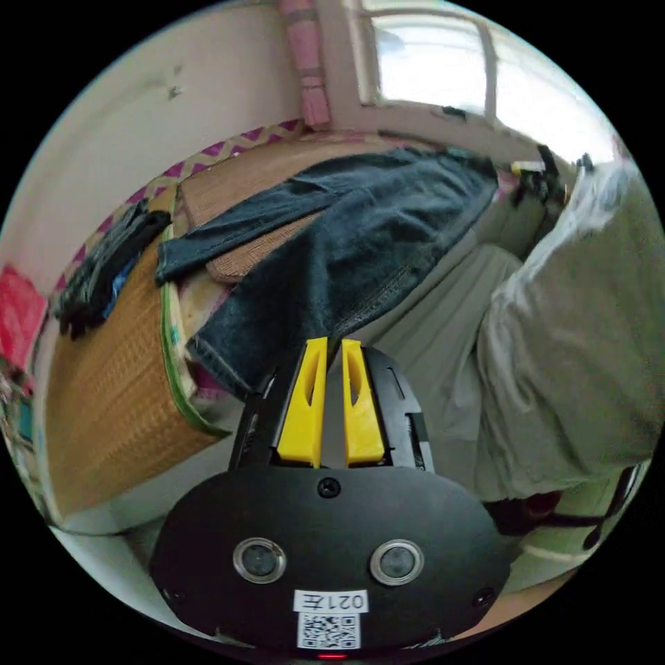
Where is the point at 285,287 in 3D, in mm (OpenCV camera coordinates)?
(-62, -64, 234)

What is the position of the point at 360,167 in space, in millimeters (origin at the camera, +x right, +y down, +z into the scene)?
(75, -524, 462)

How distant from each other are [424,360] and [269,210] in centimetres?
44.7

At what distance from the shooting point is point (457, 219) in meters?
0.337

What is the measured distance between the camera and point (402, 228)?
0.298 m

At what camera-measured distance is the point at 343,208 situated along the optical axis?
12.13 inches

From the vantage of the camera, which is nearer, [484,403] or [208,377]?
[208,377]

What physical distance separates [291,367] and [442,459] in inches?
12.25

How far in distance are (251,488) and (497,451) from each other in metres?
0.373

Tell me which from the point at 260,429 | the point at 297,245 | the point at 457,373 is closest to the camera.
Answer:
the point at 260,429

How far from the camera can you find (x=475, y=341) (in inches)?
13.83

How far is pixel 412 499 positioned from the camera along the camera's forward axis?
42 millimetres

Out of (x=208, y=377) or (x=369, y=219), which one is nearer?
(x=208, y=377)

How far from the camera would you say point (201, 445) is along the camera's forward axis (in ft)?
0.620

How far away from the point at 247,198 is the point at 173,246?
0.227m

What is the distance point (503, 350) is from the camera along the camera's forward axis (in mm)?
260

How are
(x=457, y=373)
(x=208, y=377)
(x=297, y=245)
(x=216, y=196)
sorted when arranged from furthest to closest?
(x=216, y=196) → (x=457, y=373) → (x=297, y=245) → (x=208, y=377)

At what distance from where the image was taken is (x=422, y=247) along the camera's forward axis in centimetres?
29.8

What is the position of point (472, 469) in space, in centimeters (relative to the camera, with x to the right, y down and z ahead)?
(23.0, 22.0, 23.8)

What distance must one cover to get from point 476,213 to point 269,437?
600mm

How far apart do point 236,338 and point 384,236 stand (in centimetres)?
26.5

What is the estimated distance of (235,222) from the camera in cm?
34.0

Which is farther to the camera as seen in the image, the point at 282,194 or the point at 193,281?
the point at 282,194
